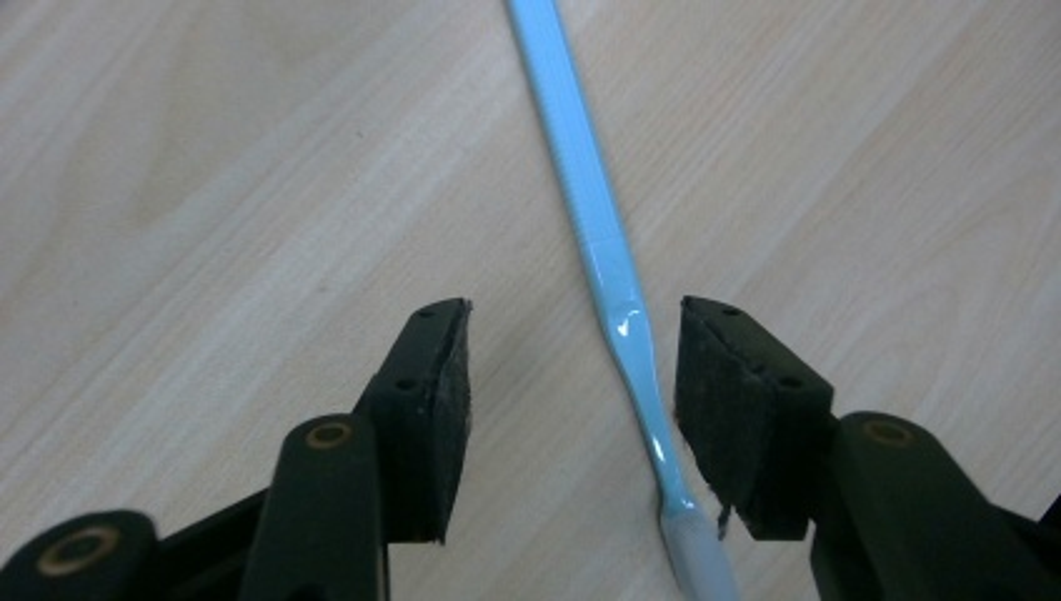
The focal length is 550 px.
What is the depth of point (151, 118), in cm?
14.4
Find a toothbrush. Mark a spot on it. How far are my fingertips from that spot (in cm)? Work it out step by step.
Where the fingertips would meet: at (576, 337), depth ~ 11.4 cm
Toothbrush: at (589, 189), depth ~ 14.5 cm
Forward = object depth - fingertip depth = 14.5 - 11.4 = 3.1 cm
Right of the fingertips ~ 0.6 cm
Down from the fingertips ~ -3.7 cm
Total distance = sqrt(forward**2 + right**2 + down**2) = sqrt(3.1**2 + 0.6**2 + (-3.7)**2) = 4.9 cm
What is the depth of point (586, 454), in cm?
14.8
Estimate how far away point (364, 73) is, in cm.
14.8
